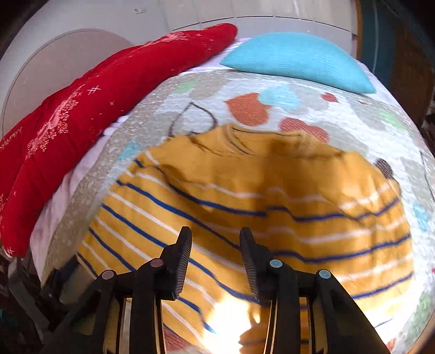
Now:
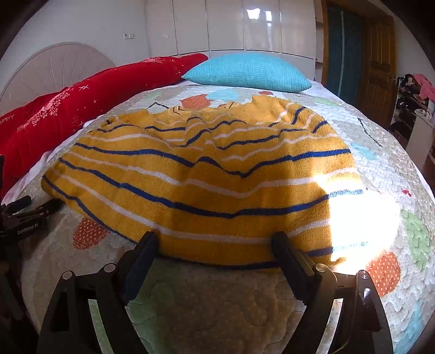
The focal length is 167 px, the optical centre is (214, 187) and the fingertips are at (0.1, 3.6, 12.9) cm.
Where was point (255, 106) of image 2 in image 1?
[346, 173]
